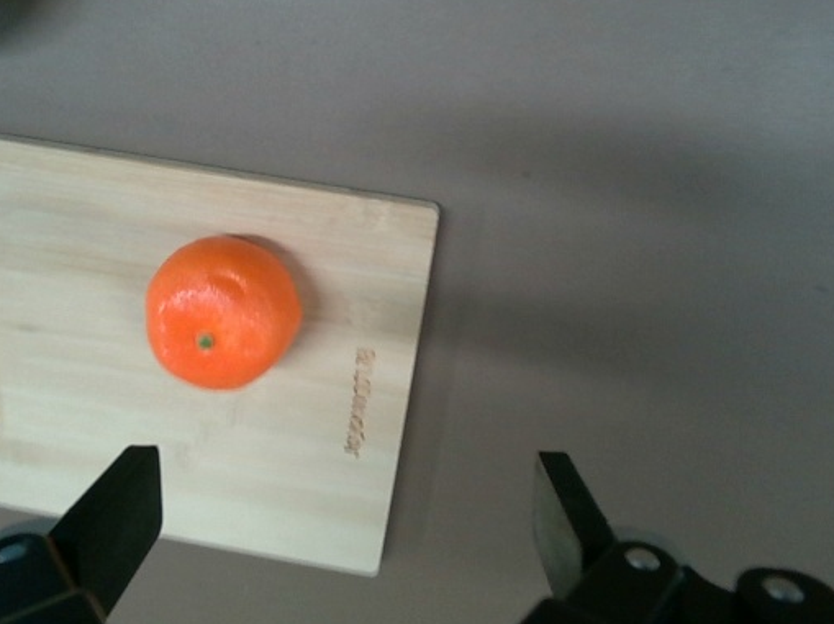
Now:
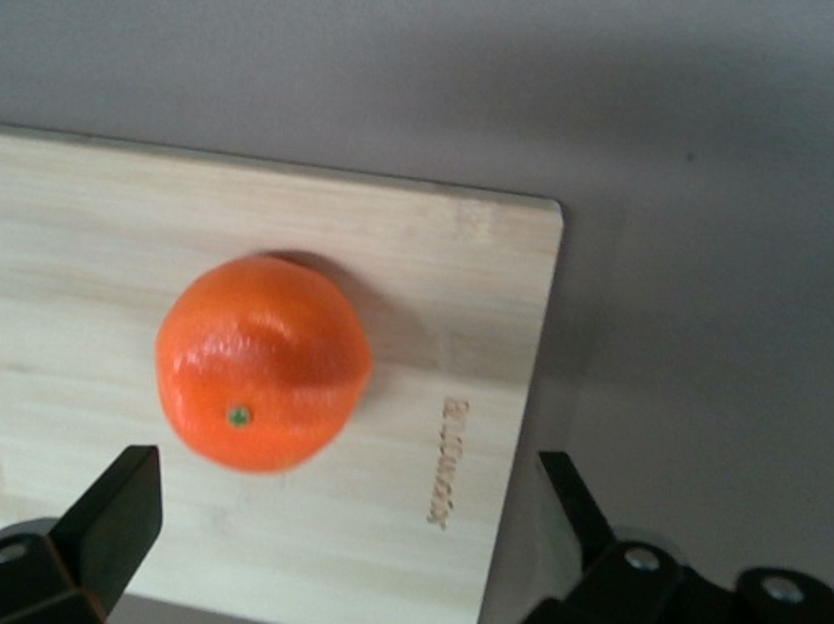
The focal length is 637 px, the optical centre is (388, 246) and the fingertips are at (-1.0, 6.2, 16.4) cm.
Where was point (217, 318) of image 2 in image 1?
[193, 271]
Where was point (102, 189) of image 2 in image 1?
[106, 187]
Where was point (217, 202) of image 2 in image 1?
[192, 197]
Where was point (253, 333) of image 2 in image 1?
[218, 282]
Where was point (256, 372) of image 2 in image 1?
[219, 309]
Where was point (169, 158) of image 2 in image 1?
[158, 165]
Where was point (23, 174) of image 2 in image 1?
[46, 174]
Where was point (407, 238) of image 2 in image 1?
[329, 226]
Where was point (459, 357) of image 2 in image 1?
[367, 316]
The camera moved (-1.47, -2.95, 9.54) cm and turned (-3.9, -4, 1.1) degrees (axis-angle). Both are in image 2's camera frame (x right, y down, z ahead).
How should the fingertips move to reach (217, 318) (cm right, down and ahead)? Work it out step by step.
Match in image 1: (193, 271)
Lens distortion: small
Corrected for the turn = (193, 271) rotated by (3.9, 4, -1.1) degrees = (241, 231)
Disparity in y = 231 - 318 = -87 px
Pixels from centre = 231 - 246 = -15 px
Depth = (focal length * move down - pixels from centre * move ahead) / disparity = (637 * (-2.95) - (-15) * 9.54) / (-87) = (-1879.15 - (-143.1)) / (-87) = -1736.05 / (-87) = 20.0 cm
Right of the camera = (x - centre x) * depth / focal length = (217 - 388) * 20.0 / 637 = -5.4 cm
Down from the camera = (y - centre y) * depth / focal length = (318 - 246) * 20.0 / 637 = 2.3 cm
Offset = (right, down, depth) - fingertips = (-5.4, 2.3, 20.0) - (-1.0, 6.2, 16.4) = (-4.4, -3.9, 3.6) cm
Between the fingers? no
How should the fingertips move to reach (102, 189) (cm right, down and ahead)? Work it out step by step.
Match in image 1: (106, 187)
Lens distortion: small
Corrected for the turn = (106, 187) rotated by (3.9, 4, -1.1) degrees = (154, 150)
Disparity in x = 154 - 102 = 52 px
Pixels from centre = 154 - 388 = -234 px
Depth = (focal length * move right - pixels from centre * move ahead) / disparity = (637 * (-1.47) - (-234) * 9.54) / 52 = (-936.39 - (-2232.36)) / 52 = 1295.97 / 52 = 24.9 cm
Right of the camera = (x - centre x) * depth / focal length = (102 - 388) * 24.9 / 637 = -11.2 cm
Down from the camera = (y - centre y) * depth / focal length = (189 - 246) * 24.9 / 637 = -2.2 cm
Offset = (right, down, depth) - fingertips = (-11.2, -2.2, 24.9) - (-1.0, 6.2, 16.4) = (-10.2, -8.4, 8.5) cm
Between the fingers? no
